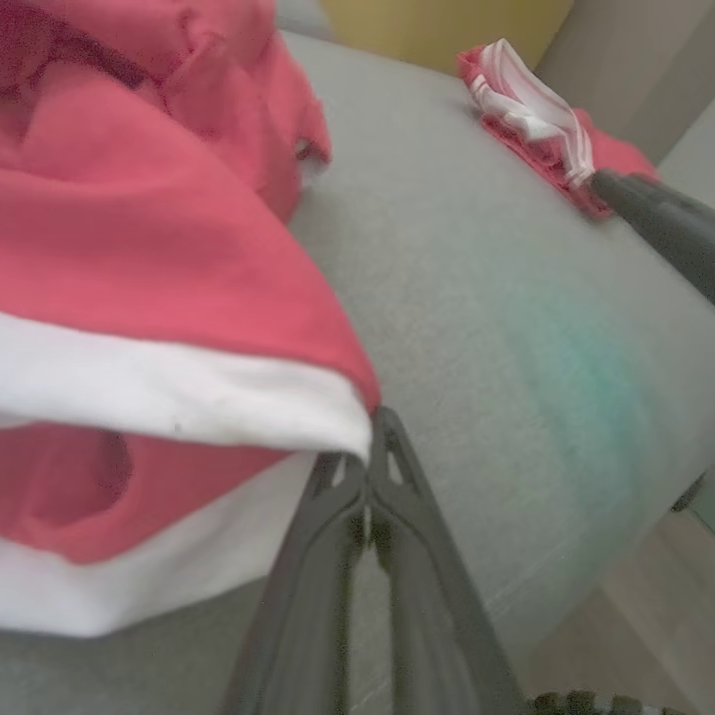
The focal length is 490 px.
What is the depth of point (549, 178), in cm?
43.0
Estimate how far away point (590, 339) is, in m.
0.30
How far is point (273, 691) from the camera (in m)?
0.05
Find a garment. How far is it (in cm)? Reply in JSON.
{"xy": [546, 131], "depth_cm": 39.8}
